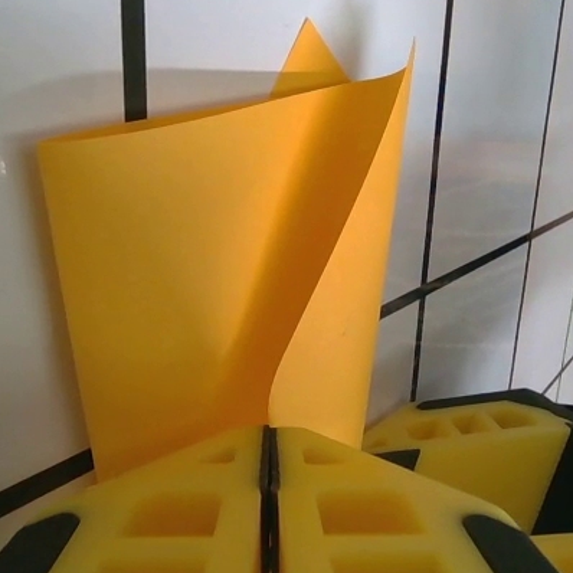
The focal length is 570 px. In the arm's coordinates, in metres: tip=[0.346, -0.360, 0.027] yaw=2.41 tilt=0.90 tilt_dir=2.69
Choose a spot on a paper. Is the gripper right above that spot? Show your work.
Paper: at (222, 235)
Spot straight below the gripper: (237, 437)
Gap right in the picture: about 0.001 m
Gap up in the picture: about 0.035 m
Picture right, in the arm's axes = (cos(yaw), sin(yaw)) = (cos(2.41), sin(2.41)) = (-0.744, 0.668)
Picture up, in the arm's axes = (-sin(yaw), cos(yaw)) = (-0.668, -0.744)
Move = gap right * picture right + gap up * picture up = 0.001 * (-0.744, 0.668) + 0.035 * (-0.668, -0.744) = (-0.024, -0.025) m
Goal = tip + move = (0.346, -0.360) + (-0.024, -0.025) = (0.322, -0.385) m
Length of the move = sqrt((-0.024)^2 + (-0.025)^2) = 0.035 m
Lined up (within 0.02 m)? 0.035 >= 0.02, so no
